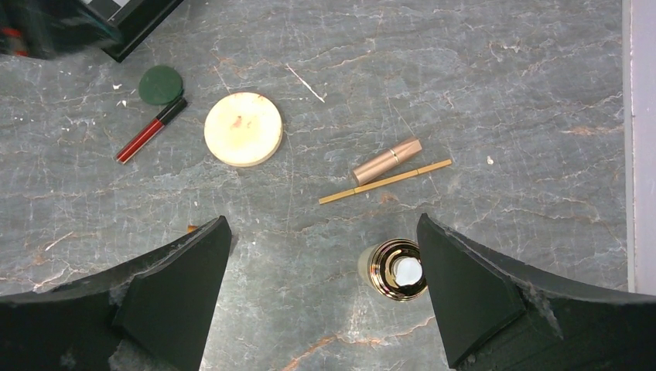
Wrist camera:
If a laser pointer's dot moved from the dark green disc to the rose-gold tube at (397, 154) on a screen displaying this picture, would it travel right or left?
Right.

Drawing a vertical line through the rose-gold tube, how many of the dark green disc and the rose-gold tube lie strictly to its left in the picture: none or one?
One.

When a scanner sweeps this picture from top to bottom, does it reach the dark green disc earlier than the rose-gold tube?
Yes.

Sweeping a ruler's edge bottom-to-top across the picture, which object does it meet first, the rose-gold tube or the dark green disc?
The rose-gold tube.

